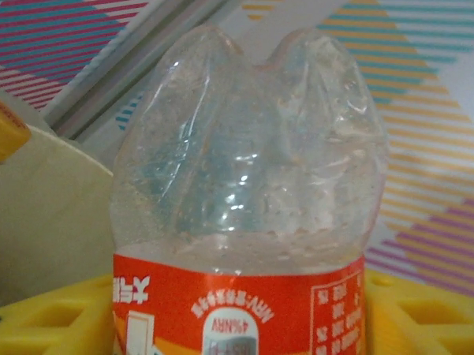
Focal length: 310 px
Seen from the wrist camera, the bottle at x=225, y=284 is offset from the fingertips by 0.3 centimetres left.
